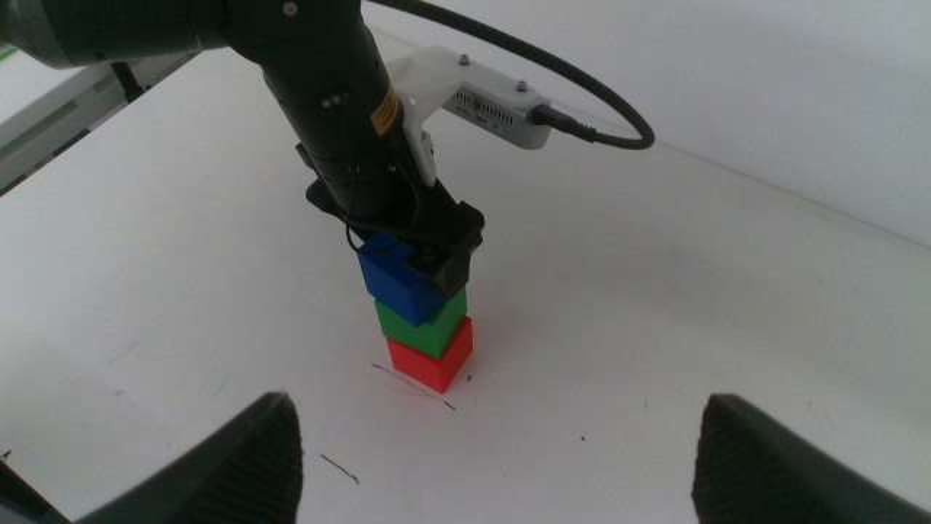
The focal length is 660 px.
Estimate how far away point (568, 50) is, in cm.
69.5
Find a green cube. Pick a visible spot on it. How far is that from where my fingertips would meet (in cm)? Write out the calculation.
Where the fingertips would meet: pixel (496, 442), depth ≈ 11.9 cm
Green cube: pixel (428, 336), depth ≈ 47.8 cm
Ahead = object depth - fingertip depth = 47.8 - 11.9 = 35.9 cm
Right of the fingertips ≈ -2.7 cm
Down from the fingertips ≈ 2.0 cm
Straight-line distance = sqrt(ahead^2 + right^2 + down^2) = sqrt(35.9^2 + (-2.7)^2 + 2.0^2) = 36.1 cm
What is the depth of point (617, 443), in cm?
50.6
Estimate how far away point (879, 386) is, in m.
0.524
